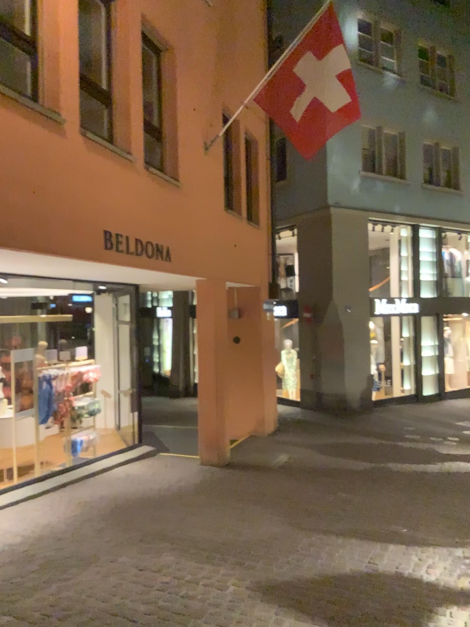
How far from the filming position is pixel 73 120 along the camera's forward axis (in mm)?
4320

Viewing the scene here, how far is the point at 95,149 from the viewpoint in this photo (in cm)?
462

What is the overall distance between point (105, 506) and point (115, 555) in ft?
3.66

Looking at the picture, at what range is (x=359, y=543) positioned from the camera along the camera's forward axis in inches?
169

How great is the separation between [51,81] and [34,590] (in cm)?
368

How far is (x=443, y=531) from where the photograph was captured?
4543 millimetres

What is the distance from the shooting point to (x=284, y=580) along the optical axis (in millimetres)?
3643

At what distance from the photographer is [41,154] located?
155 inches

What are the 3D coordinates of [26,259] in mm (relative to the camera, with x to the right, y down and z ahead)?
(-1587, -360, 4027)

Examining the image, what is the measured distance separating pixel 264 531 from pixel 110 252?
2.76m

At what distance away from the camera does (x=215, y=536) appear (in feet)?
14.2

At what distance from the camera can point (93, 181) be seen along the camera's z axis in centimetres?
455

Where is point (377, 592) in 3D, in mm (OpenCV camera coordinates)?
(953, 1905, 3500)

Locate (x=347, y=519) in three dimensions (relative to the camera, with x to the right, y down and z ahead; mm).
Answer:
(1035, 1936, 4785)

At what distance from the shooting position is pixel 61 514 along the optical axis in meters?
4.78
